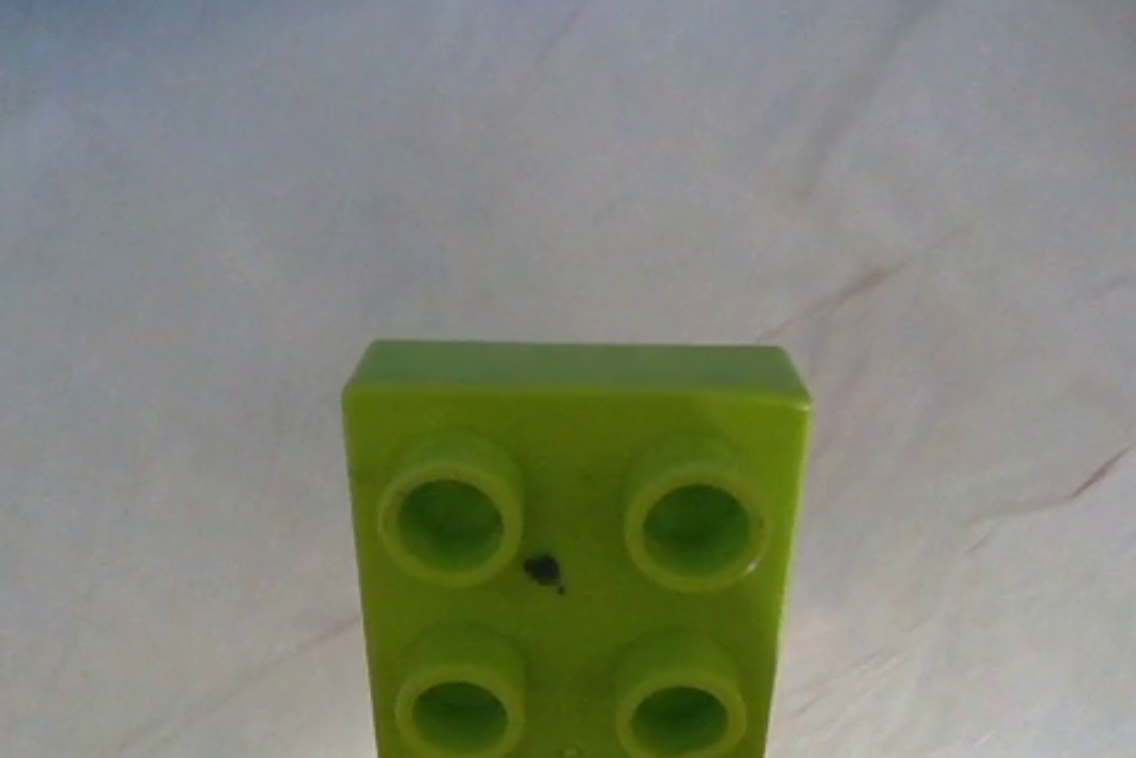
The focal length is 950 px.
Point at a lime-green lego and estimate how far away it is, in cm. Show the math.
Location: (577, 507)
Edge pixels: (372, 686), (771, 692)
Size in pixels = √((771 - 372)² + (692 - 686)²) = 399 px
Actual size ≈ 3.2 cm
Distance = focal length × actual size / size in pixels = 950 × 3.2 / 399 = 7.6 cm
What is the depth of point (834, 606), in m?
0.157
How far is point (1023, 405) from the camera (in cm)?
15.3
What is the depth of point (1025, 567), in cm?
16.1
